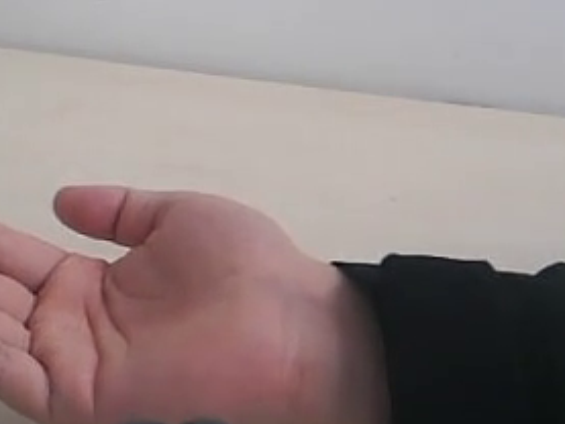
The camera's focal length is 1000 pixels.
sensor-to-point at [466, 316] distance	28.1 centimeters
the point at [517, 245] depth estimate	55.0 centimeters
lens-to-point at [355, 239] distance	53.3 centimeters
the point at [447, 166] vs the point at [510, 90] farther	the point at [510, 90]
